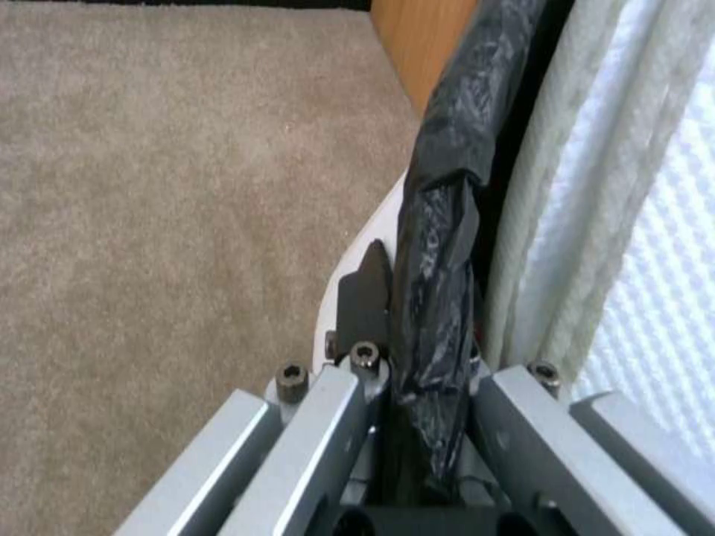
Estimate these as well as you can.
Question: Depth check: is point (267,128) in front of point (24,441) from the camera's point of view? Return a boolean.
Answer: false

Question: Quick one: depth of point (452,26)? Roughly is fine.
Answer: 618 millimetres

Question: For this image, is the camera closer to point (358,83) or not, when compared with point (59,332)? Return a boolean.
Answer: false

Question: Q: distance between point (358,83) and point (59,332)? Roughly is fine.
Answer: 573 millimetres

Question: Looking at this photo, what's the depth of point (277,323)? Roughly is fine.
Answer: 480 millimetres

